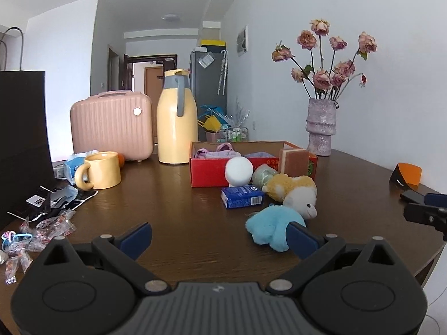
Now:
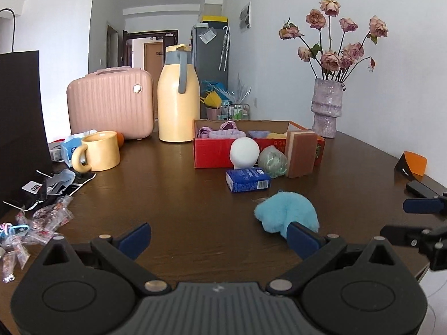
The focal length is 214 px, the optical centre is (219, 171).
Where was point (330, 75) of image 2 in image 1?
[323, 95]
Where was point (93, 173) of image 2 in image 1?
[95, 190]
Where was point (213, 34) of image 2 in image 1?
[211, 58]
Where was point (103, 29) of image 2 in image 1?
[104, 53]
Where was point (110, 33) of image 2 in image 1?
[111, 56]
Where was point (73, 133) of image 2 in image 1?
[75, 152]
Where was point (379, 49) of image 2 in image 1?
[370, 65]
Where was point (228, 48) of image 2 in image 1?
[226, 72]
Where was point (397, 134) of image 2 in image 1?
[391, 147]
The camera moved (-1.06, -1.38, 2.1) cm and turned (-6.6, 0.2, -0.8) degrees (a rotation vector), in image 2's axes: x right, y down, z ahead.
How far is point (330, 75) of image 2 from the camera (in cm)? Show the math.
Same point in image 1: (323, 95)
Lens distortion: too large to triangulate
Depth by eye ≈ 70.0 cm
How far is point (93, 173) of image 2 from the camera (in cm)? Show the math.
Same point in image 1: (95, 190)
Lens distortion: too large to triangulate
Depth by eye ≈ 43.6 cm
